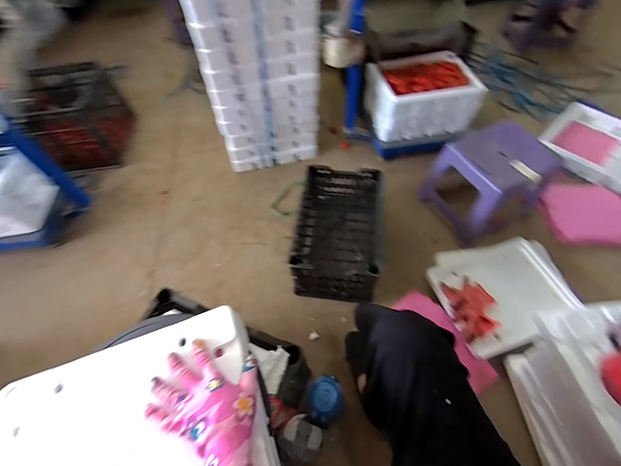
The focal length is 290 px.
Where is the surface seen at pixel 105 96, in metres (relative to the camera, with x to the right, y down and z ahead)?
(-0.949, -0.633, 1.344)

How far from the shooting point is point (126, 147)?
1425 mm

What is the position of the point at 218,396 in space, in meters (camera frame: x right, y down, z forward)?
(-0.121, 0.215, 0.380)

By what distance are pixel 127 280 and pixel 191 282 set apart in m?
0.232

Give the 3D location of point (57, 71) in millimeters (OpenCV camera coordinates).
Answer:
(-994, -635, 1139)

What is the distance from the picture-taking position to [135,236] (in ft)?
3.618

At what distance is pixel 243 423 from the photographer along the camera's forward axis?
36.2 cm

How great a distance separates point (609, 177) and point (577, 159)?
0.390ft

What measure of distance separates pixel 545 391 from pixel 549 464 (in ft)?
0.508

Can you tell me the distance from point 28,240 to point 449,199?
1.468m

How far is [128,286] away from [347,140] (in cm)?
103.7

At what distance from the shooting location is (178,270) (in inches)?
40.03

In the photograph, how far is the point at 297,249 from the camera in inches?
31.18

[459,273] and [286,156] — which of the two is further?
[286,156]

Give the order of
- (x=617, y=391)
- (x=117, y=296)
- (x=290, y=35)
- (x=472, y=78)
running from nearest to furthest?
(x=617, y=391) → (x=290, y=35) → (x=117, y=296) → (x=472, y=78)

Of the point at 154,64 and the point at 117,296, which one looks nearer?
the point at 117,296

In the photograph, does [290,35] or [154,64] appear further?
[154,64]

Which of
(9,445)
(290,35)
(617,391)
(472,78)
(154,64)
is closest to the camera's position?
(9,445)

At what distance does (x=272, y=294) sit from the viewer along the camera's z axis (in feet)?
3.081

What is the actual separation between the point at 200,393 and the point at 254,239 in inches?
26.64

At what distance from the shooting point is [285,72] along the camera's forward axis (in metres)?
0.943

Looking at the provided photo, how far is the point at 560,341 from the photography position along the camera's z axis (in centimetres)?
58.1

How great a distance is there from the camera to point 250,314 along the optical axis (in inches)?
35.67
